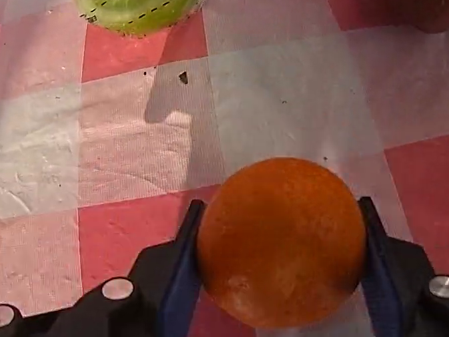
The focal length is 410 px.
From the look of it, the small orange @ <283, 232> is 8.9 cm from the camera.
A gripper closing on the small orange @ <283, 232> needs an opening of about 4.0 cm.
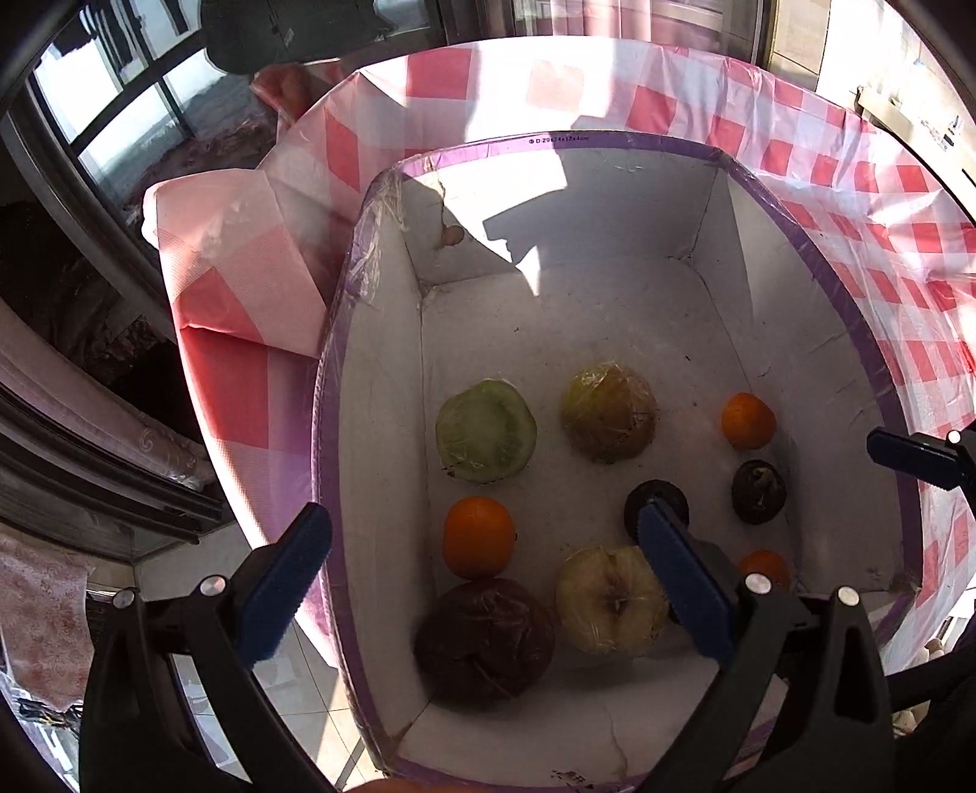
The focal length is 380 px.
From the look of it, the green fruit @ <486, 425> is 20.7 cm from the camera.
A gripper closing on the green fruit @ <486, 425> needs an opening of about 5.6 cm.
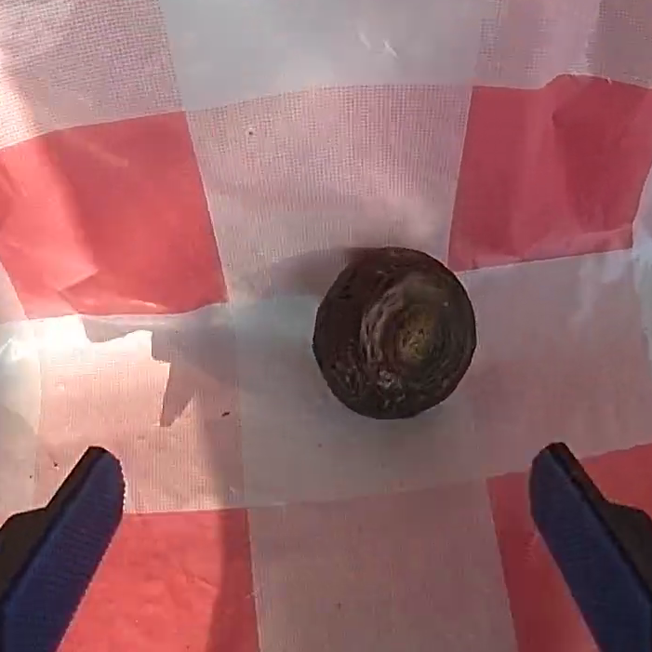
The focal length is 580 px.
From the look of it, the dark round fruit is 11.6 cm from the camera.
A gripper closing on the dark round fruit needs an opening of about 3.4 cm.
